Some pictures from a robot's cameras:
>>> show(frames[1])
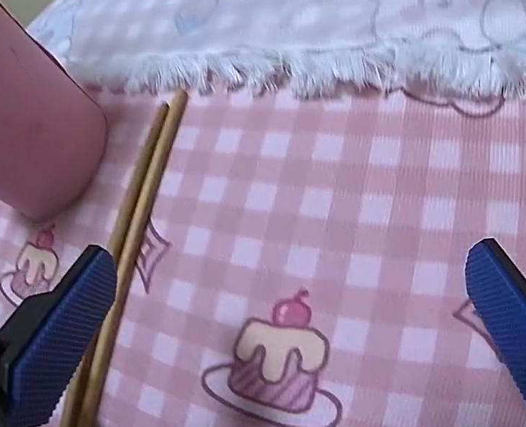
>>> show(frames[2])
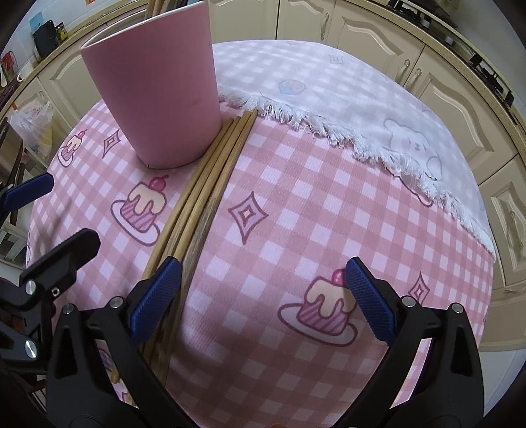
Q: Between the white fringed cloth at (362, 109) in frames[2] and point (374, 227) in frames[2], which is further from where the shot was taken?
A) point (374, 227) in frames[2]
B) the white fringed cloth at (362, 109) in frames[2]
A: B)
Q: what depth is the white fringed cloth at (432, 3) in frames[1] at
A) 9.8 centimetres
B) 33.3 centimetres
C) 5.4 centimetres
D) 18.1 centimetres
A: D)
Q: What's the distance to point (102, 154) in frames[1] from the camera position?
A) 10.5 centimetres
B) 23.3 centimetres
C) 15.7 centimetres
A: B)
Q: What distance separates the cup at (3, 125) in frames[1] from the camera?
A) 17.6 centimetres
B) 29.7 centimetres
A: A)
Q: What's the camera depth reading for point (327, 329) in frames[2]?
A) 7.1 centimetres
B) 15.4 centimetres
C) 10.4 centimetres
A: C)
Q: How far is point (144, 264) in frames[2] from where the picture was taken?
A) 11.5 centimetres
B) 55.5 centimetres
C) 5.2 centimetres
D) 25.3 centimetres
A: A)
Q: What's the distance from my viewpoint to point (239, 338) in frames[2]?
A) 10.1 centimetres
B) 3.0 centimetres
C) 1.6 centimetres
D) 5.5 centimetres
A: A)
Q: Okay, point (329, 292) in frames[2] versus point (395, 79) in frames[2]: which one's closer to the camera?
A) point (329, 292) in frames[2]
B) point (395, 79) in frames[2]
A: A)
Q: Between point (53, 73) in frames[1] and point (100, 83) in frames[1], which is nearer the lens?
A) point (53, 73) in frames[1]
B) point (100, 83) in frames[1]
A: A)
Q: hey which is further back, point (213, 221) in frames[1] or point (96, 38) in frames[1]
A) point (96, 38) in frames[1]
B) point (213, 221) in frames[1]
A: A)
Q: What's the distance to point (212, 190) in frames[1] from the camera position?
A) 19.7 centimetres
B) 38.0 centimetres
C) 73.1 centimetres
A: A)
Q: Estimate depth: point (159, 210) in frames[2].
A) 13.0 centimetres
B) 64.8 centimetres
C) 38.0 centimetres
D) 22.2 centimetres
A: A)
